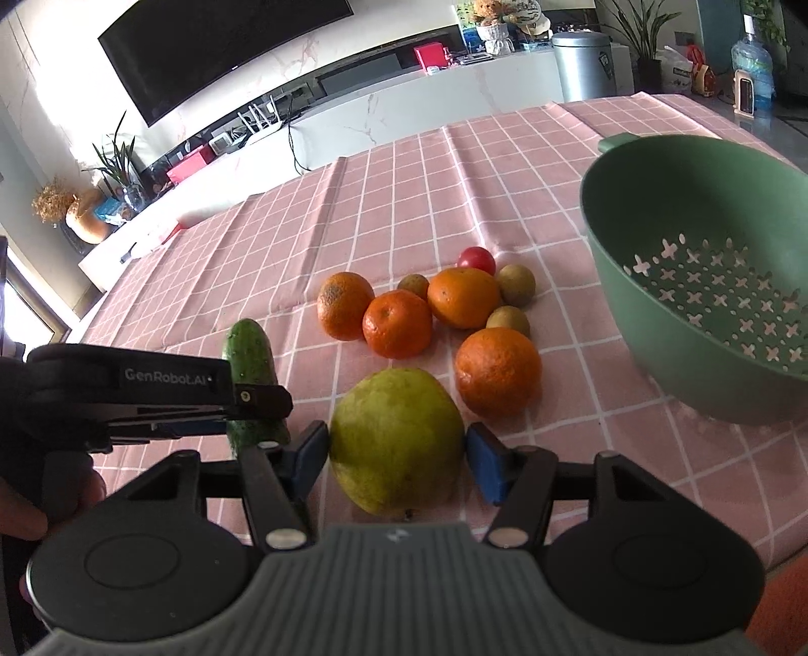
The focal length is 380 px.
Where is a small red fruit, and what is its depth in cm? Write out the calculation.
Location: (478, 258)
Edges: (460, 254), (495, 263)
Span in pixels = √((495 − 460)² + (263 − 254)²) = 36 px
Physical span ≈ 2.4 cm
Depth = focal length × physical span / span in pixels = 380 × 2.4 / 36 = 25.3 cm
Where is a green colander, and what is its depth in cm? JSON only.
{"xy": [697, 224], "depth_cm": 19.9}
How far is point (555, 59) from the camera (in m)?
1.149
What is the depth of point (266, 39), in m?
1.246
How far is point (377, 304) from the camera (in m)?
0.228
